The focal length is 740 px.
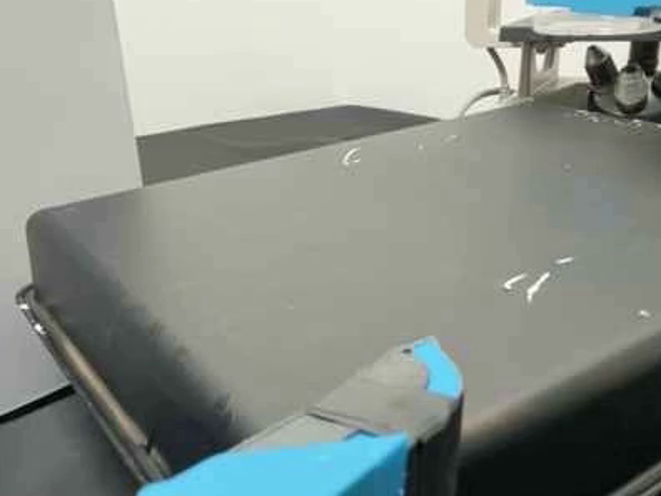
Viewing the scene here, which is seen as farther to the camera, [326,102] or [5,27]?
[326,102]

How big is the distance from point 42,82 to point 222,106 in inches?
37.10

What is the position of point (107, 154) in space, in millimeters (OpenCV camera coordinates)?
(-112, -47, 380)

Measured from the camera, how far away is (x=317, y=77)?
1.36 metres

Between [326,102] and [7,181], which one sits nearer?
[7,181]

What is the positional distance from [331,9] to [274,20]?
11.4cm

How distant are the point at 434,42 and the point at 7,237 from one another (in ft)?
3.30

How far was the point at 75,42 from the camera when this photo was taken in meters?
0.36

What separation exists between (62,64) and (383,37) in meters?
1.01

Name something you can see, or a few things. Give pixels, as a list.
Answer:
- flat black case (468, 266)
- dish (600, 27)

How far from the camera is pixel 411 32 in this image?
126.7cm

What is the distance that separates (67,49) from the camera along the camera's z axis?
1.178 ft

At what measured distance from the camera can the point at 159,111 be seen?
121.5cm

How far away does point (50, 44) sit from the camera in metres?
0.35

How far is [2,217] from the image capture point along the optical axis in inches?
13.73

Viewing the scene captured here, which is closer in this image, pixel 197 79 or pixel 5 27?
pixel 5 27

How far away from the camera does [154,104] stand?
1.21 meters

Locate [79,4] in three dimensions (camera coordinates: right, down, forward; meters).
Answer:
(-0.118, -0.114, 0.359)
